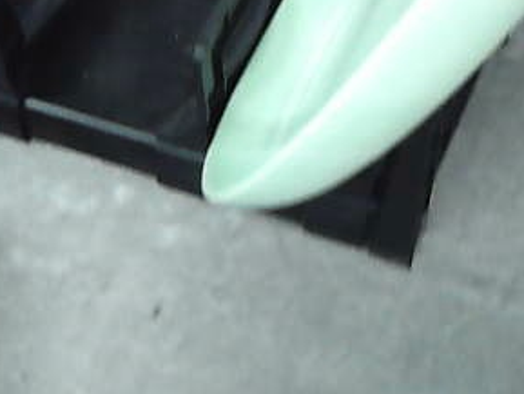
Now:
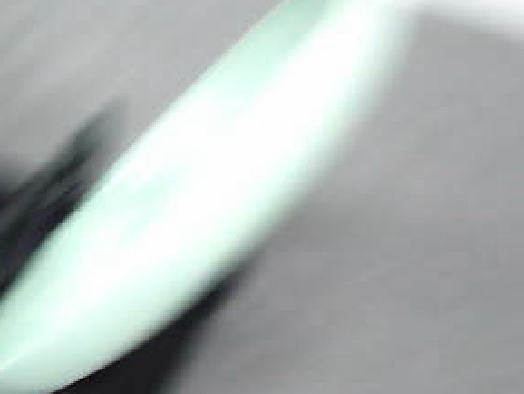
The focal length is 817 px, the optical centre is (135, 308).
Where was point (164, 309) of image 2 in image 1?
[442, 91]
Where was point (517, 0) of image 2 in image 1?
out of view
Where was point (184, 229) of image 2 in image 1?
out of view
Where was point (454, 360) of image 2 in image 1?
out of view
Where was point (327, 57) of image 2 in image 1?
out of view
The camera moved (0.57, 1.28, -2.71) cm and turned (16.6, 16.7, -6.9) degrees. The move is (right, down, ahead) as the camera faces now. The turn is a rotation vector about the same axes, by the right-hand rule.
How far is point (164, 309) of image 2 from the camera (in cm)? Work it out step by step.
Match in image 1: (442, 91)
Lens distortion: small
Corrected for the turn = (442, 91) rotated by (-16.6, -16.7, 6.9) degrees = (193, 361)
Parallax in y = 361 - 309 = 52 px
Pixels from centre = 361 - 308 = 53 px
Depth = (focal length * move down - pixels from centre * move ahead) / parallax = (817 * 1.28 - 53 * (-2.71)) / 52 = (1045.76 - (-143.63)) / 52 = 1189.39 / 52 = 22.9 cm
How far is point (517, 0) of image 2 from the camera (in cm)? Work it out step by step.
Match in image 1: out of view, so can't triangulate
Estimated depth ≈ 60.2 cm
